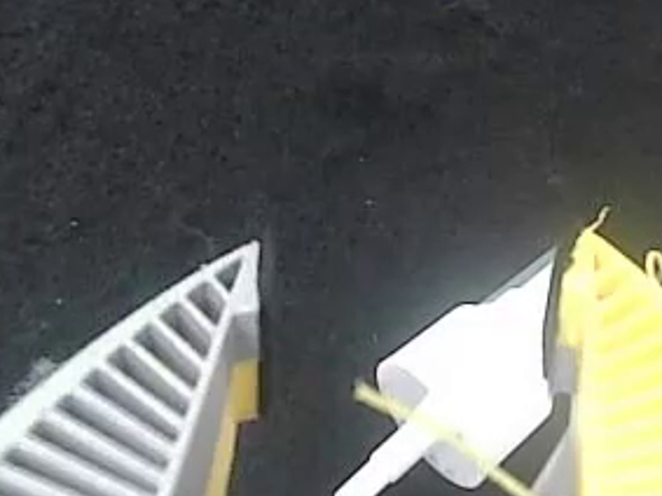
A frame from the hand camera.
### At what distance from the camera does the surface at (436,1) appear?
~21.3 cm

### How far away from the viewer does the surface at (143,450) sit?
~9.3 cm

### From where this photo was taken, how far away is the surface at (87,186)?
~19.2 cm

### Of the surface at (64,415) and the surface at (314,134), which sits deeper in the scene?
the surface at (314,134)

### From this vantage point, how far off is the surface at (190,57)?
~20.4 cm

### Distance of the surface at (389,5) from the lens?
~21.2 cm

